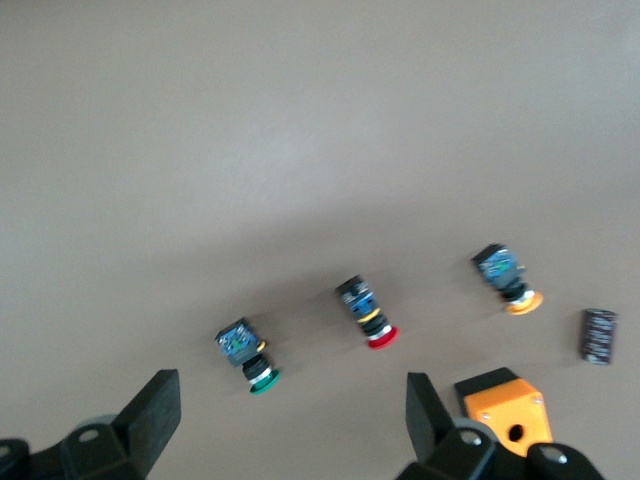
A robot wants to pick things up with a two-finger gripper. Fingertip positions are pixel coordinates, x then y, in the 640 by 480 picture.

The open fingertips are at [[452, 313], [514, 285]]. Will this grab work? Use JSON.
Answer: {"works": false, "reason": "finger_hits_object"}

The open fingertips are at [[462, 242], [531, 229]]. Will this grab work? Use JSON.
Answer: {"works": false, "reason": "slips"}

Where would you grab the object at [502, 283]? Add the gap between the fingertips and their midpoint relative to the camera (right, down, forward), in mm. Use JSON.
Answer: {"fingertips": [[483, 293], [521, 262]], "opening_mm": 57, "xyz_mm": [211, 43, 453]}

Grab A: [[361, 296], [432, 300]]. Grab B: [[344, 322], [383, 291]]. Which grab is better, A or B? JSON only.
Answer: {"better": "B", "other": "finger_hits_object"}

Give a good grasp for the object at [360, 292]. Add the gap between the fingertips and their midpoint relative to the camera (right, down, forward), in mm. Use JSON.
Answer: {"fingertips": [[346, 322], [383, 298]], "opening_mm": 50, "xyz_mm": [49, 79, 443]}

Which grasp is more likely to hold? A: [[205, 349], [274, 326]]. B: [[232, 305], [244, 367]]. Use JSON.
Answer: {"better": "A", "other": "blocked"}

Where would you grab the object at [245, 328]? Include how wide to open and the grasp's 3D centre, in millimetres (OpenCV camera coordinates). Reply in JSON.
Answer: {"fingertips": [[219, 353], [260, 324]], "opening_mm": 57, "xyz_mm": [-93, 110, 439]}

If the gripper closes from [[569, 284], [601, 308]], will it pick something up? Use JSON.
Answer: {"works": false, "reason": "finger_hits_object"}

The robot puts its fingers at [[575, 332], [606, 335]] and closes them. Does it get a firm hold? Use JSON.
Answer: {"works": true}

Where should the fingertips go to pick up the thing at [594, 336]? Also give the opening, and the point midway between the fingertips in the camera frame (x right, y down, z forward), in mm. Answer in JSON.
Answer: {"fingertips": [[585, 367], [597, 299]], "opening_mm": 87, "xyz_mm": [331, 113, 471]}

